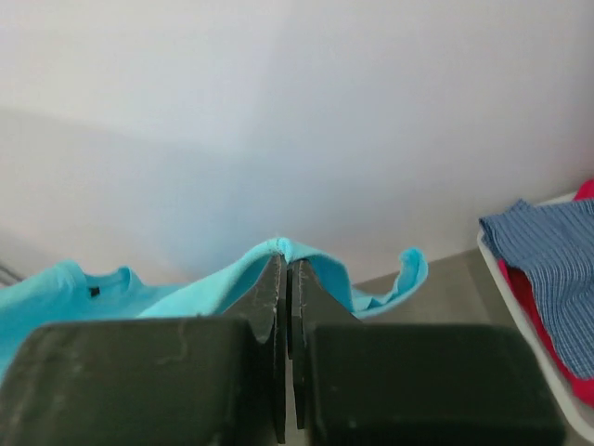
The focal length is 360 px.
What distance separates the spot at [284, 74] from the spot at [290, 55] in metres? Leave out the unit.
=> 0.027
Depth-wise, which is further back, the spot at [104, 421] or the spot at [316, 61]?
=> spot at [316, 61]
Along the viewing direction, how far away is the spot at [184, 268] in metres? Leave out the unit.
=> 0.778
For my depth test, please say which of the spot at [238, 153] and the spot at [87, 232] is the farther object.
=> spot at [87, 232]
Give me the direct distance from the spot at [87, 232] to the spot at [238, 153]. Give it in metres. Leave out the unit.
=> 0.370
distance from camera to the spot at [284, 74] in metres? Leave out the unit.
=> 0.503
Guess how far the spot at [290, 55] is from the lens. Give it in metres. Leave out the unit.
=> 0.486
